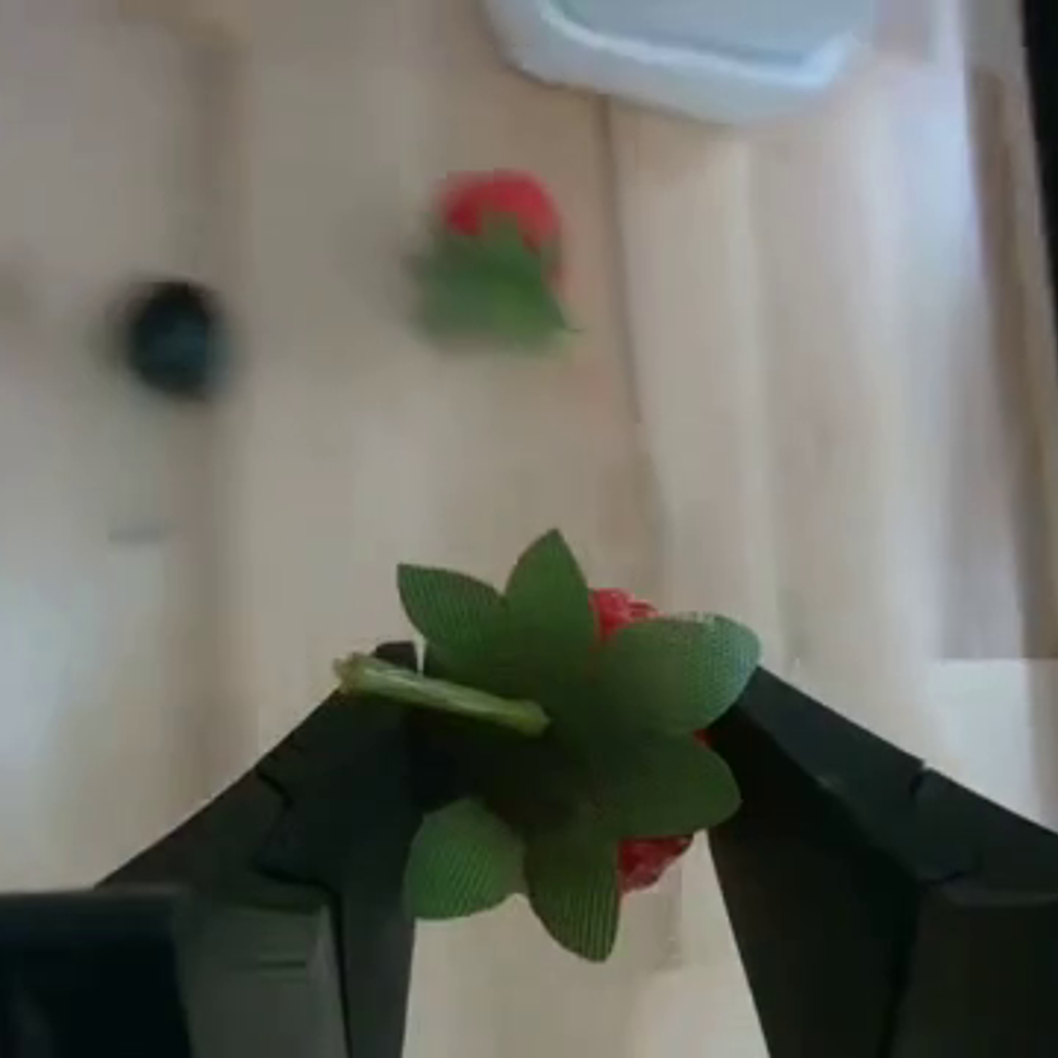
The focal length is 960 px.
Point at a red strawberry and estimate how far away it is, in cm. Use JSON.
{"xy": [489, 265], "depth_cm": 20.8}
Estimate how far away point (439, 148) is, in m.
0.236
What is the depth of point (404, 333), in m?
0.227
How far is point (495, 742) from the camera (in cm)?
9.1
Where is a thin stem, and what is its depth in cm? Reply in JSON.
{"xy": [365, 674], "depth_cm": 9.3}
